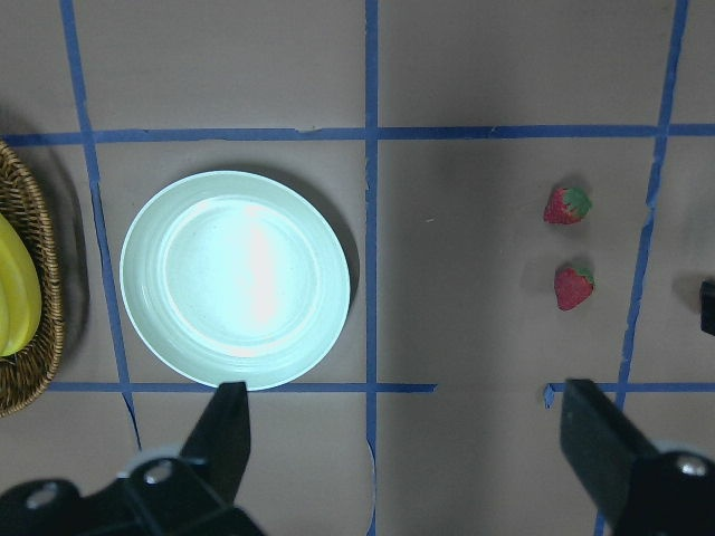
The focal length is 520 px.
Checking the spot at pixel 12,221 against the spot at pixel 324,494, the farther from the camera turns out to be the spot at pixel 324,494.
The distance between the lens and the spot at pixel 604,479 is 119 mm.
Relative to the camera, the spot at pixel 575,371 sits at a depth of 488 mm.
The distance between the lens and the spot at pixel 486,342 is 481 mm.
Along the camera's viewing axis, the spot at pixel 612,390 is 493 mm out.
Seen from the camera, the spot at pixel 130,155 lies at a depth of 434 mm.
